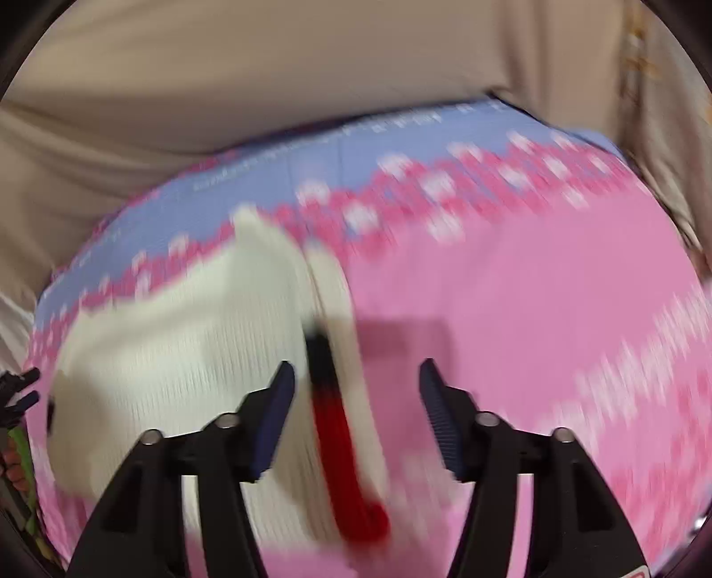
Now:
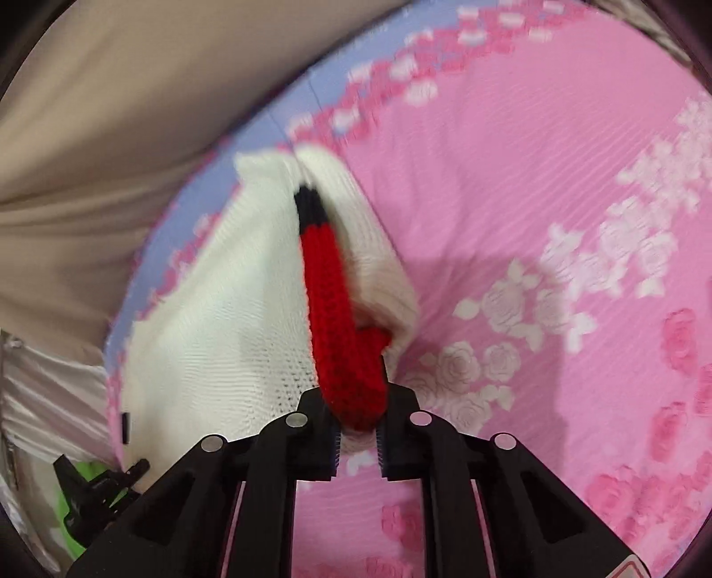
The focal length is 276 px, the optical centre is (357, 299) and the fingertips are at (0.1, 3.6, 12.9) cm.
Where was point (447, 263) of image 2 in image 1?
[412, 406]
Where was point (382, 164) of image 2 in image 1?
[385, 298]
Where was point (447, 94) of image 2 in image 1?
[471, 241]
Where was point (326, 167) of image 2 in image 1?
[328, 271]
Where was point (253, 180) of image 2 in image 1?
[250, 243]
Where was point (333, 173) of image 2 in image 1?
[332, 281]
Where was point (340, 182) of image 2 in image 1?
[336, 296]
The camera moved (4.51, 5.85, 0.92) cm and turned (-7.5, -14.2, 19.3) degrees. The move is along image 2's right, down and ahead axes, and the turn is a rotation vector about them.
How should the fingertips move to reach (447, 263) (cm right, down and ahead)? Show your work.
In image 1: (412, 406)
Lens distortion: too large to triangulate
Depth ≈ 14.7 cm
Right of the camera ≈ 5.0 cm
Down from the camera ≈ -2.0 cm
From the fingertips = (right, down, depth) - fingertips = (5.0, -2.0, 14.7) - (0.1, 3.6, 12.9) = (4.9, -5.6, 1.8) cm
Is that point where the fingertips would close? no
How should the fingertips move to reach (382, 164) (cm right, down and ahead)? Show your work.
In image 1: (385, 298)
Lens distortion: too large to triangulate
Depth ≈ 18.9 cm
Right of the camera ≈ 1.9 cm
Down from the camera ≈ -10.1 cm
From the fingertips = (right, down, depth) - fingertips = (1.9, -10.1, 18.9) - (0.1, 3.6, 12.9) = (1.8, -13.7, 6.0) cm
Is that point where the fingertips would close? no
